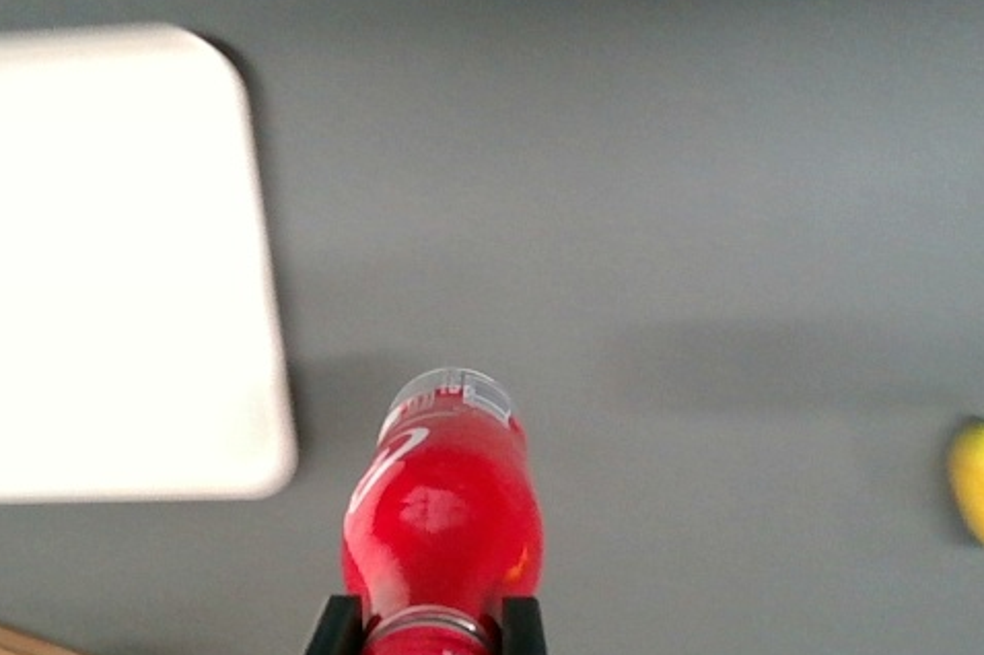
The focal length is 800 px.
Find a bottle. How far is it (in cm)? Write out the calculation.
Pixel: (445, 528)
Endpoints: (350, 592), (532, 592)
Span in pixels = 532 - 350 = 182 px
True span ≈ 3.9 cm
Depth = focal length · true span / span in pixels = 800 · 3.9 / 182 = 17.1 cm
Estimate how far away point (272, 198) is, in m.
0.428
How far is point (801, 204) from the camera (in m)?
0.416
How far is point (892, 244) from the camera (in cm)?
42.1
